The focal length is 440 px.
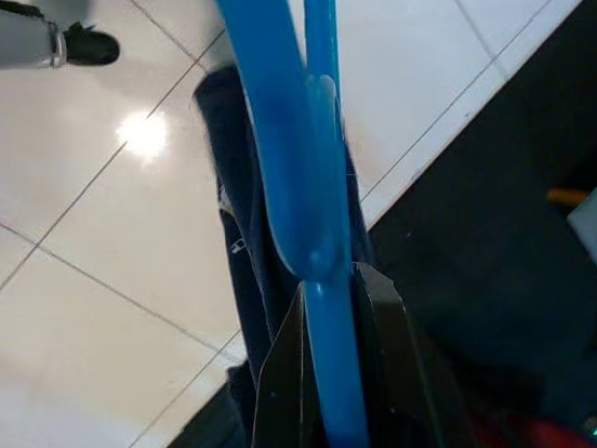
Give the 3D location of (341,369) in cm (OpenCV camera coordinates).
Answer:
(0.7, 2.3, 7.1)

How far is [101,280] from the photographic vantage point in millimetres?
1023

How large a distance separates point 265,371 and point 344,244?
0.026 meters

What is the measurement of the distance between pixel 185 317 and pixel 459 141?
83.3 centimetres

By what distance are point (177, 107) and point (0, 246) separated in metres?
0.481

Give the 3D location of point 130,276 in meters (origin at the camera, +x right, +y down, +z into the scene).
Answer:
(-0.404, 0.125, 1.051)

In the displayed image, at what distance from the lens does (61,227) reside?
0.950m

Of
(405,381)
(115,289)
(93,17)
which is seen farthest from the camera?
(115,289)

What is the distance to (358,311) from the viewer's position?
8.2 cm

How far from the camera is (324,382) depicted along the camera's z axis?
0.228 ft

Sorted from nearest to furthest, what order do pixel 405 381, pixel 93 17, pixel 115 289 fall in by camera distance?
pixel 405 381 → pixel 93 17 → pixel 115 289

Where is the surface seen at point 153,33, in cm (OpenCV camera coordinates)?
(-29.0, -38.1, 84.8)

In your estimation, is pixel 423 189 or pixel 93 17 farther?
pixel 423 189

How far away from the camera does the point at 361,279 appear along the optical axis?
0.086 meters

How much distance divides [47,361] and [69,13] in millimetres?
783

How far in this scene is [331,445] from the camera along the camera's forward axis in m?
0.069

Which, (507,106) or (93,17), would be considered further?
(507,106)

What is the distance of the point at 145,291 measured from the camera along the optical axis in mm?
1093

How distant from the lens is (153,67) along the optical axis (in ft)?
2.881

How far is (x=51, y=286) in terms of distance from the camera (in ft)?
3.239

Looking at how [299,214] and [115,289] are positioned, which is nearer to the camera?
[299,214]

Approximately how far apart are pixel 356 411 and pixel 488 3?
3.682 ft
